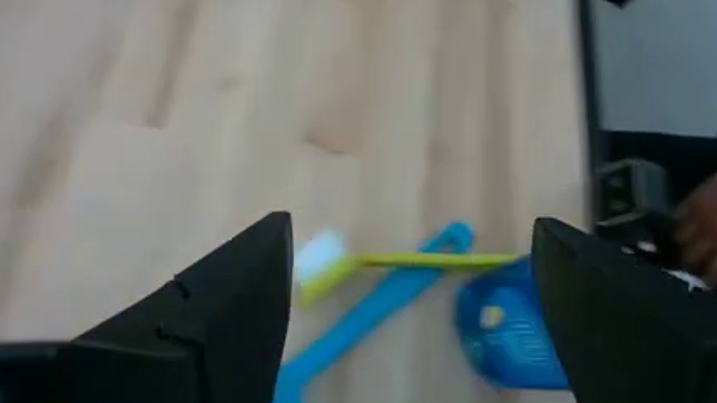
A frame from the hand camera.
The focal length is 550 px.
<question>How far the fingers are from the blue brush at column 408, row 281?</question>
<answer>Measured at the fingertips, my distance to the blue brush at column 408, row 281 is 0.278 m.</answer>
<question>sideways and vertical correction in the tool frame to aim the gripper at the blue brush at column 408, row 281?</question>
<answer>The in-plane displacement from the gripper axis to the blue brush at column 408, row 281 amounts to 0.015 m right and 0.164 m down.</answer>
